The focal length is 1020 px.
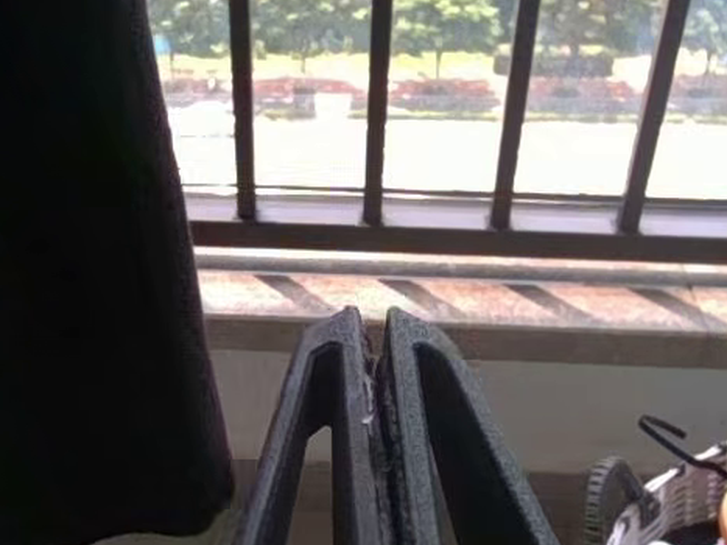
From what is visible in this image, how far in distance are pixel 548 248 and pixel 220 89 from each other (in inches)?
14.15

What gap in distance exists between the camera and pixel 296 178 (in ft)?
3.501

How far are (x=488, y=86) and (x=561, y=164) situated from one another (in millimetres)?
116

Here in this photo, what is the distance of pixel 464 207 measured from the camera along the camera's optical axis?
1.056m

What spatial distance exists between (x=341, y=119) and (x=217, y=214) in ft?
0.513

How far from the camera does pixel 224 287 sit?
1.029 metres

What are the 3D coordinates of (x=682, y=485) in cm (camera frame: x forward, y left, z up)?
(76.3, -23.5, -15.9)

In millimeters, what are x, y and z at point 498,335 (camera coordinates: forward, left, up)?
(984, -126, -62)

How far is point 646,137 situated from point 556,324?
0.632 feet

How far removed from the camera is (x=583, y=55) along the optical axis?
3.256ft

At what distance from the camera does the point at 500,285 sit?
103.3 centimetres

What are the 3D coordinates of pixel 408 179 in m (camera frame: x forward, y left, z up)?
(1.068, -0.042, 0.093)

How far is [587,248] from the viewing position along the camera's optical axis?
103.4 cm

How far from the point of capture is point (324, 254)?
3.422ft

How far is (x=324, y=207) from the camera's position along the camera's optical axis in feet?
3.441

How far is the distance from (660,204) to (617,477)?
0.435 m

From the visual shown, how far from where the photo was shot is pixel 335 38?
985mm
